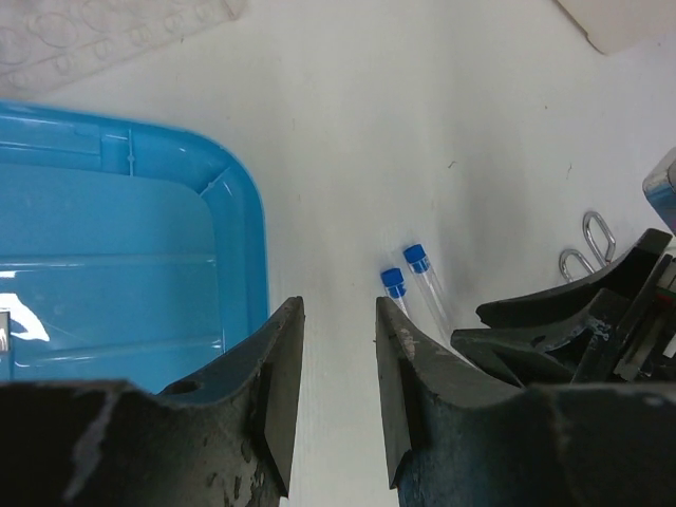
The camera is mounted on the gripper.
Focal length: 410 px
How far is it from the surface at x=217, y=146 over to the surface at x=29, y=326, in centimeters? 11.8 cm
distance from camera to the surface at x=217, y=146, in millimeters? 215 mm
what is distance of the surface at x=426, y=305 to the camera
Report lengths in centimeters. 28.3 cm
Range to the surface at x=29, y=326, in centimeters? 17.5 cm
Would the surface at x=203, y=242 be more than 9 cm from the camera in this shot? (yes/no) Yes
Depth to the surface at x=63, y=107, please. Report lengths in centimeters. 19.3 cm
